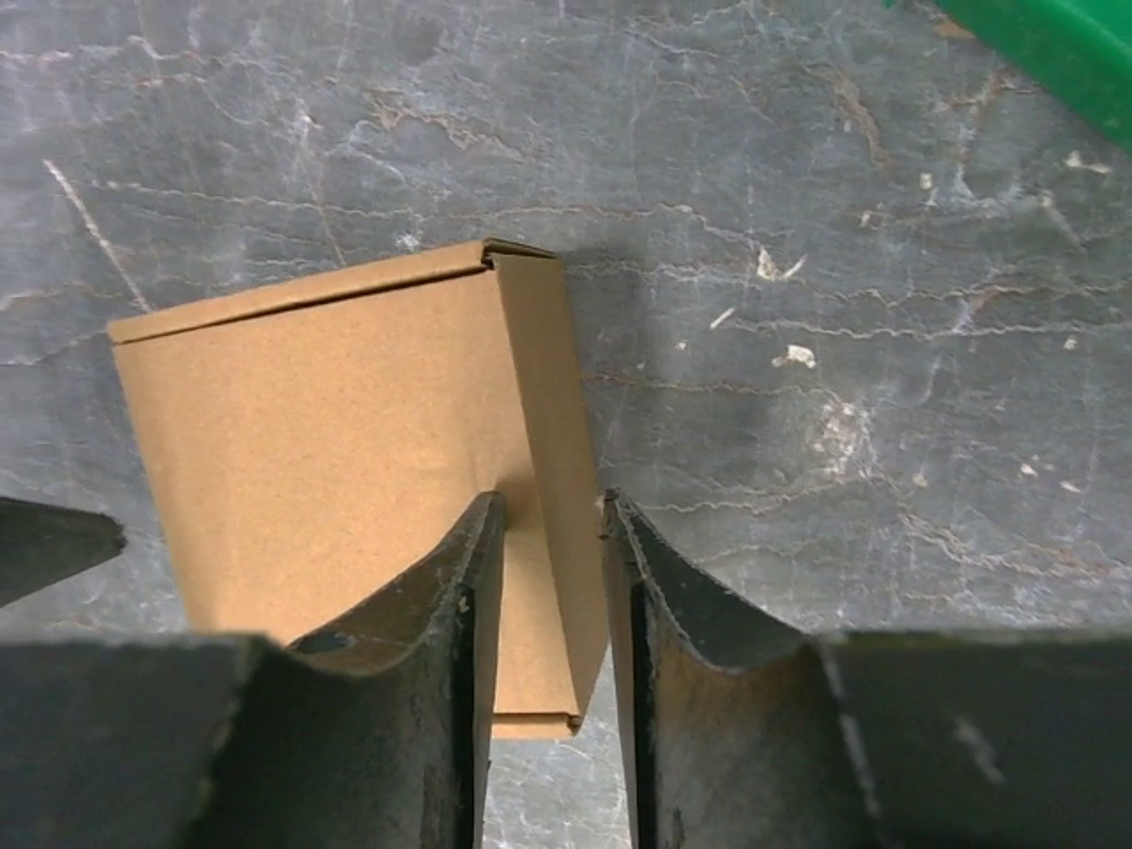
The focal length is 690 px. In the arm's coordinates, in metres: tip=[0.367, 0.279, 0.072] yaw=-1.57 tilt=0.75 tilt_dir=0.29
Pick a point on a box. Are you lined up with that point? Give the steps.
Box: pixel (324, 416)
Spot straight below the gripper: (561, 499)
Offset right in the picture: about -0.052 m
Offset up in the picture: about 0.019 m
Picture right, in the arm's axes = (cos(yaw), sin(yaw)) = (cos(-1.57), sin(-1.57)) = (0.001, -1.000)
Picture up, in the arm's axes = (-sin(yaw), cos(yaw)) = (1.000, 0.001)
Move = offset right * picture right + offset up * picture up = -0.052 * (0.001, -1.000) + 0.019 * (1.000, 0.001) = (0.019, 0.052) m
Goal = tip + move = (0.367, 0.279) + (0.019, 0.052) = (0.386, 0.331) m
Length of the move = sqrt(0.019^2 + 0.052^2) = 0.055 m
Lined up (within 0.02 m)? 0.055 >= 0.02, so no
